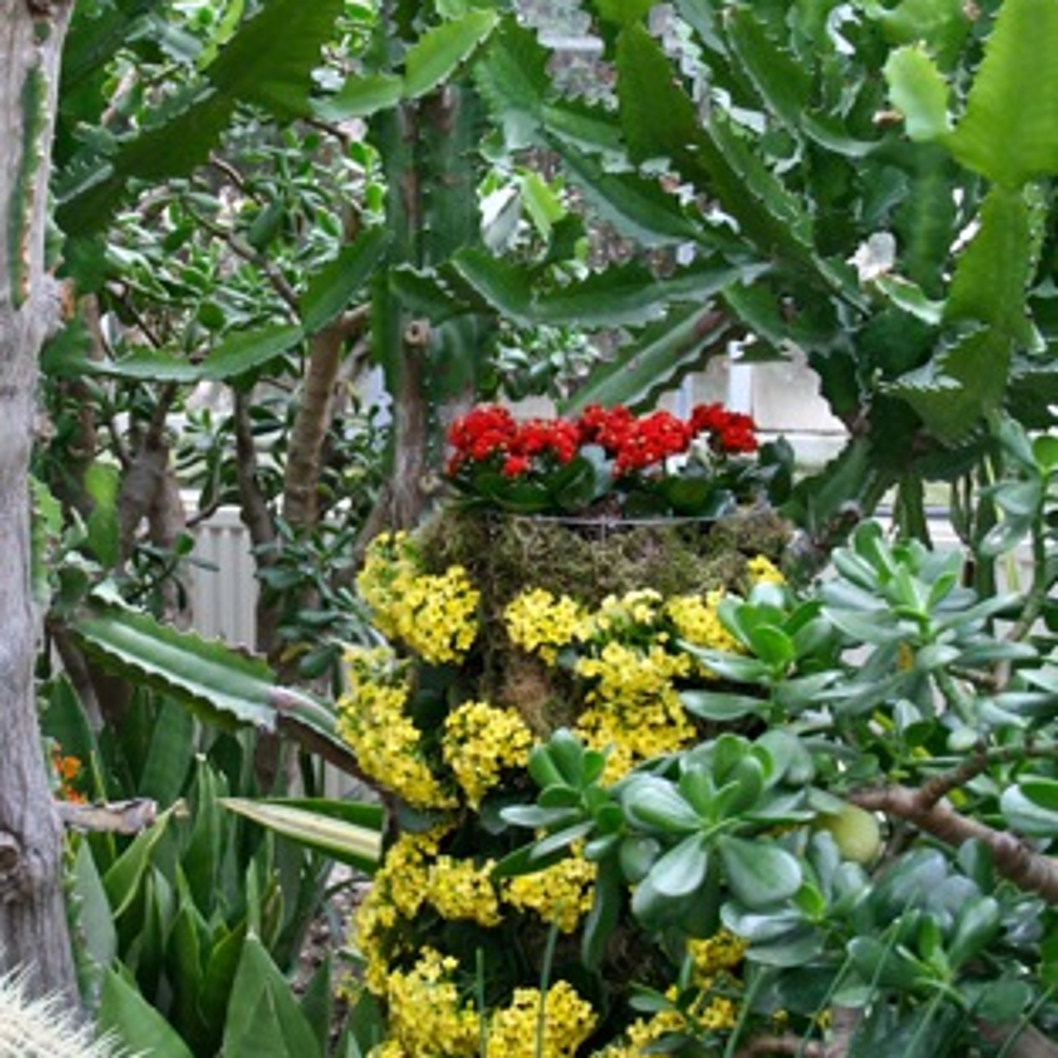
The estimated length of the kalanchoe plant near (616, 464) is 0.38 metres.
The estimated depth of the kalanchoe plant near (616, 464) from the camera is 3.55 metres.
